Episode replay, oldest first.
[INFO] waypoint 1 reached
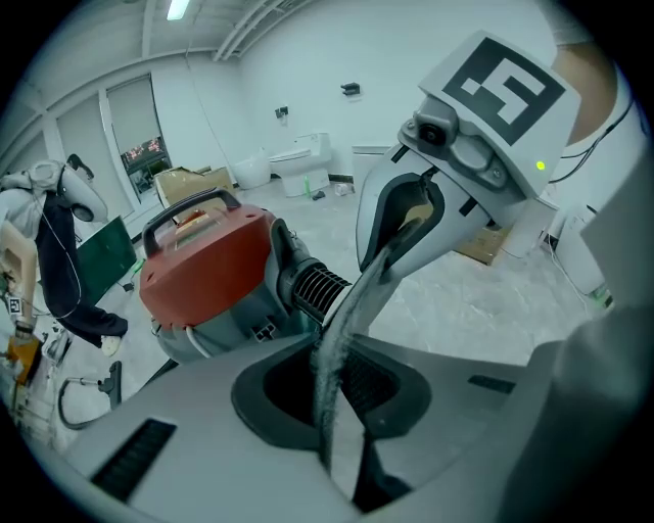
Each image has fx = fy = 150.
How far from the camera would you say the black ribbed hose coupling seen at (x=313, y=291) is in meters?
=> ~0.13 metres
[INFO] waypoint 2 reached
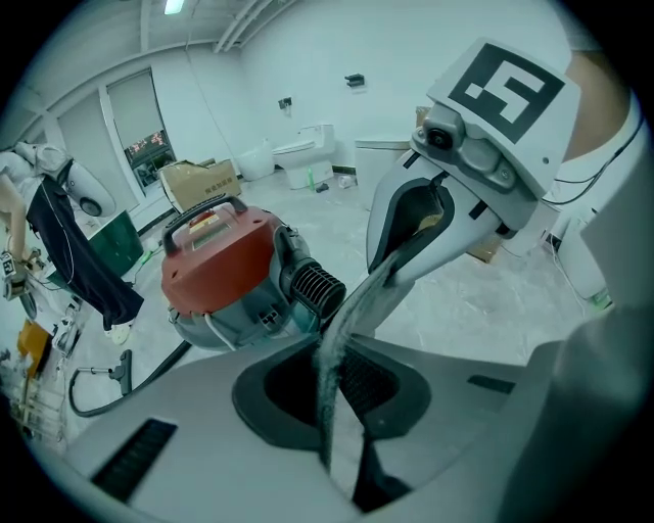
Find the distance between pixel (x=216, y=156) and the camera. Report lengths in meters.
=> ~2.06 metres
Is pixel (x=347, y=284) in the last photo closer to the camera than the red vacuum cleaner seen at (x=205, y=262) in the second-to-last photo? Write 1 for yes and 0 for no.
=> 0
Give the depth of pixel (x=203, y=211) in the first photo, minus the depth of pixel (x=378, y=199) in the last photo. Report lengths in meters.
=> 0.12 metres
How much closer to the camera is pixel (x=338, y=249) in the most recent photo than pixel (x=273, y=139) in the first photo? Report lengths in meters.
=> 1.31 metres
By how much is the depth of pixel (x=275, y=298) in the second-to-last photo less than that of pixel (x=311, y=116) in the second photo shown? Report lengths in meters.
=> 1.43 metres
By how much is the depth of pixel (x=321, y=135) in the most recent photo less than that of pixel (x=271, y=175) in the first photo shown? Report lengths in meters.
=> 1.10 metres
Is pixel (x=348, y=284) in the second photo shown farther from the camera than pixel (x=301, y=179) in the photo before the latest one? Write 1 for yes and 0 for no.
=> 0
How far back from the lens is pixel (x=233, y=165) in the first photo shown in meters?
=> ~2.03 metres
